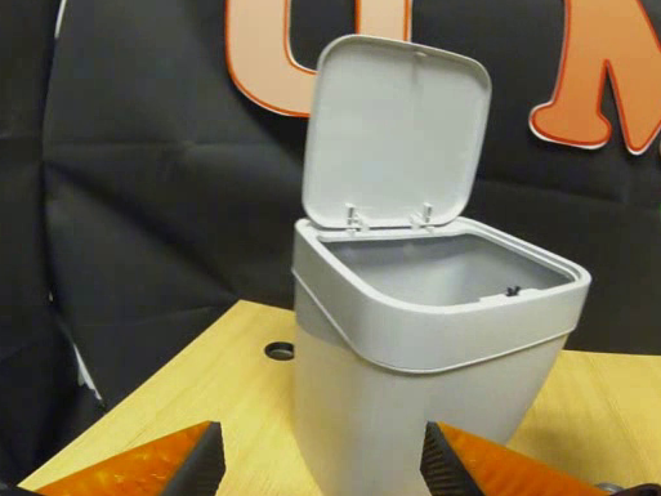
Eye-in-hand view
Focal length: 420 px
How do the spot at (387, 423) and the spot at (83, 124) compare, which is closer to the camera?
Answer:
spot at (387, 423)
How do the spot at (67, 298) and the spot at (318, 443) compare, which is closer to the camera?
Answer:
spot at (318, 443)
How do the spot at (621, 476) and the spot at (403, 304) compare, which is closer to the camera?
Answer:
spot at (403, 304)
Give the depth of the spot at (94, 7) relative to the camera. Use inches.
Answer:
20.1
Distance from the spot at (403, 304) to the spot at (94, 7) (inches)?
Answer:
28.8
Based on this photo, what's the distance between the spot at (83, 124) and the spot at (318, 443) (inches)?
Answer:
25.8
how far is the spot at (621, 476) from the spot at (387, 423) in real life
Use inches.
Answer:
15.7
